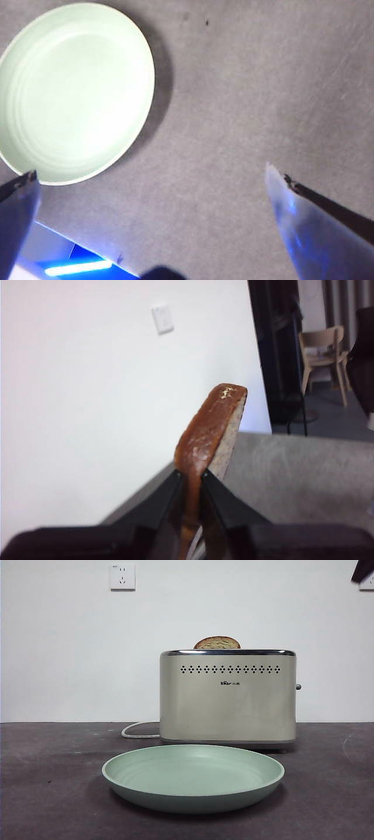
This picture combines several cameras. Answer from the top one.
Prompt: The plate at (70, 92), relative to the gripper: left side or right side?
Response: left

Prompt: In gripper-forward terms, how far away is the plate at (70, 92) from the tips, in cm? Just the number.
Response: 24.2

